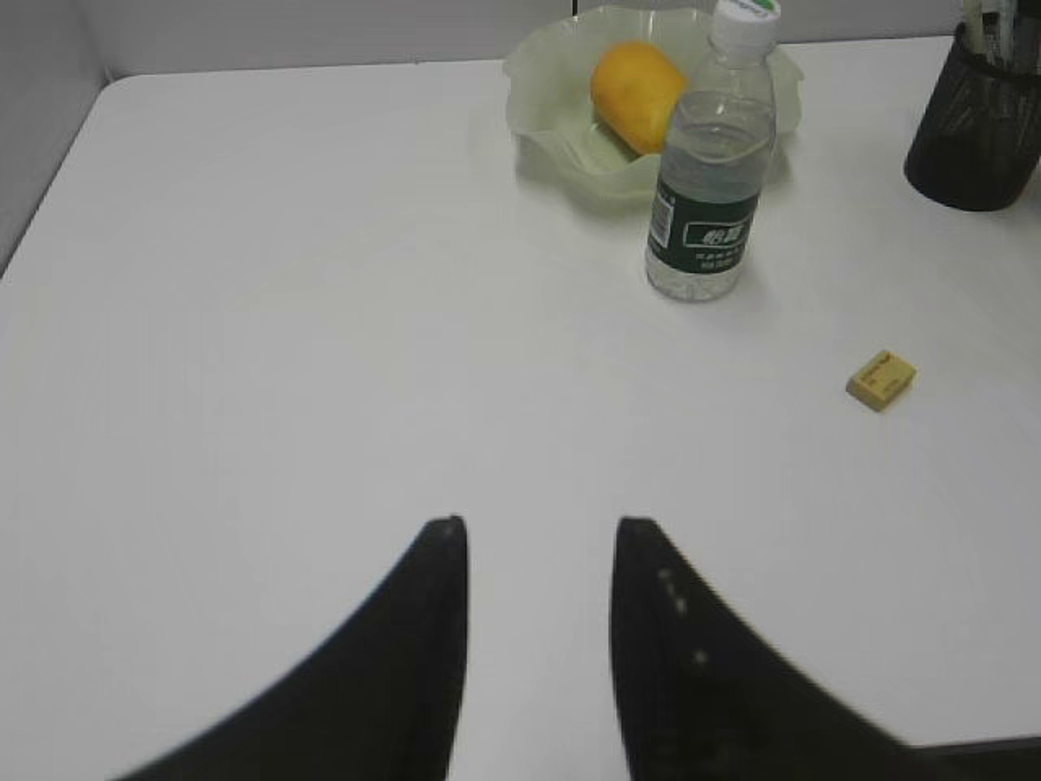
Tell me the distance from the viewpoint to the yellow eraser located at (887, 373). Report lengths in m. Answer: 0.44 m
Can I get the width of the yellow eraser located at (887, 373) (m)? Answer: 0.02 m
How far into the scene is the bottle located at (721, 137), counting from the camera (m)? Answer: 0.41 m
